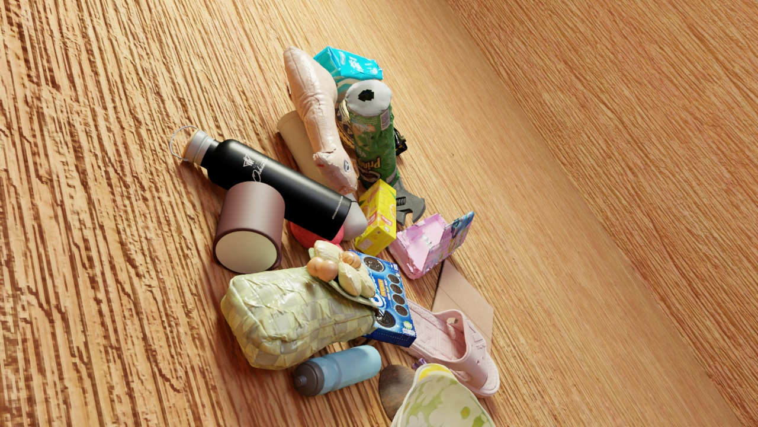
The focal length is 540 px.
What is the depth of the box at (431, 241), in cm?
98.2
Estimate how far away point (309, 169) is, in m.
0.820
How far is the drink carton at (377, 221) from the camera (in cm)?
88.6
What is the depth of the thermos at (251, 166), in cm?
68.4
